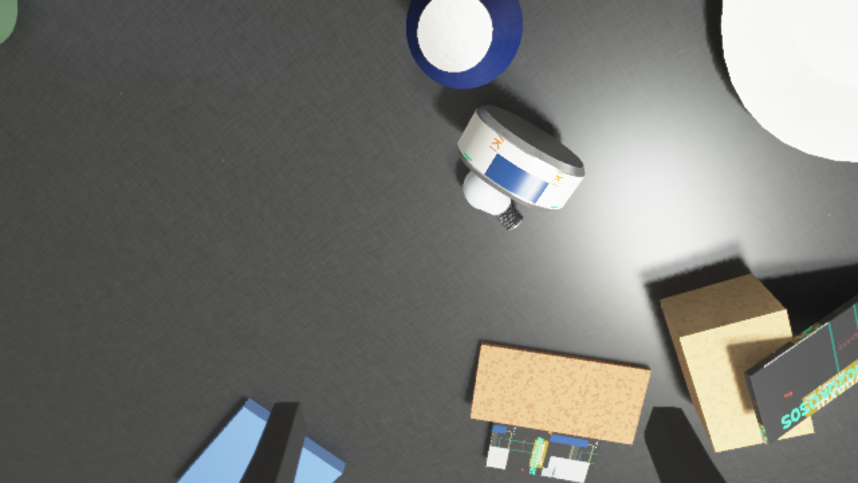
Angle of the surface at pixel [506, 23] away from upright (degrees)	25
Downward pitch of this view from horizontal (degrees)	65
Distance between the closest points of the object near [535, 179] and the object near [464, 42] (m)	0.02
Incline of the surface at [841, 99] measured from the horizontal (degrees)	20
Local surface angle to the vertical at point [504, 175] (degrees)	77
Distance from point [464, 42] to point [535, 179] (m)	0.13
